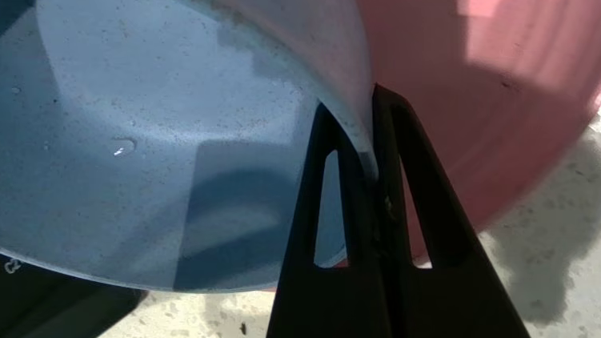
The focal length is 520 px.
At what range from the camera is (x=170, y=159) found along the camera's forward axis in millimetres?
182

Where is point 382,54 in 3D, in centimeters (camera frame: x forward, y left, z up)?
(17.6, -2.8, 4.0)

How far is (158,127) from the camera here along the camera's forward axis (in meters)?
0.181

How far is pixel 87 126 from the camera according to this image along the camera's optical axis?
17.6cm

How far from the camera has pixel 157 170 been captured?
0.182m

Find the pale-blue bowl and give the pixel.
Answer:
[70,102]

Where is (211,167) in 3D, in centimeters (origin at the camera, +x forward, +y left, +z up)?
(18.2, 3.1, 0.1)

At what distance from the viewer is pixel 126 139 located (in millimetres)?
180

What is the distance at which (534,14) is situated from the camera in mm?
151

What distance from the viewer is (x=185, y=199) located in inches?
7.15

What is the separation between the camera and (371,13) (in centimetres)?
17.3
